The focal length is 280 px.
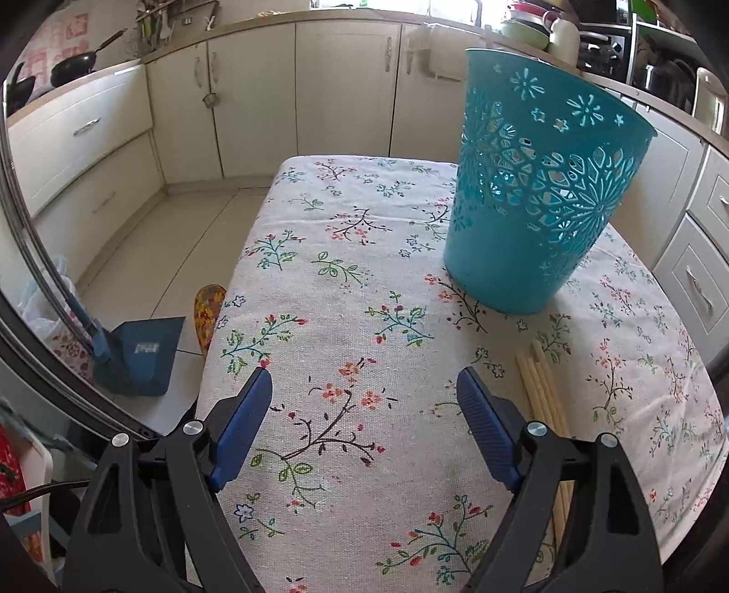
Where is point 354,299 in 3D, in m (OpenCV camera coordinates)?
(-0.006, 0.002, 0.179)

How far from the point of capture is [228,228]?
949 millimetres

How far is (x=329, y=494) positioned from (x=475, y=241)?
0.532ft

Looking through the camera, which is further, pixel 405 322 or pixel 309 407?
pixel 405 322

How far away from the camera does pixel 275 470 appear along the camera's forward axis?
104 millimetres

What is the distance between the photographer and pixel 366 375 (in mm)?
144

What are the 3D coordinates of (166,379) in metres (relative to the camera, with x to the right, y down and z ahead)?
(-0.469, 0.197, 0.527)

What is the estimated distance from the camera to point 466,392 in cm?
10.2

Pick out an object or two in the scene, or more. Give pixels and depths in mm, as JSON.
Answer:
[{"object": "blue dustpan", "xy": [141, 356], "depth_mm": 533}, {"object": "floral table", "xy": [346, 292], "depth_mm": 183}]

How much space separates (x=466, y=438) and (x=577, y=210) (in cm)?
12.9

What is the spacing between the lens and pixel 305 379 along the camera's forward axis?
139 mm

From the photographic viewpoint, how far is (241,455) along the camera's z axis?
76mm

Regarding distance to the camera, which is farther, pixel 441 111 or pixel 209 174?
pixel 209 174

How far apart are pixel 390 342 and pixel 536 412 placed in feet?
0.32

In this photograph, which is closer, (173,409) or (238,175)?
(173,409)

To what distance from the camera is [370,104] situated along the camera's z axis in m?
0.85

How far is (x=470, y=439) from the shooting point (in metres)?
0.12

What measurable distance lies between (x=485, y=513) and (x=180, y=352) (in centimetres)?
72.4
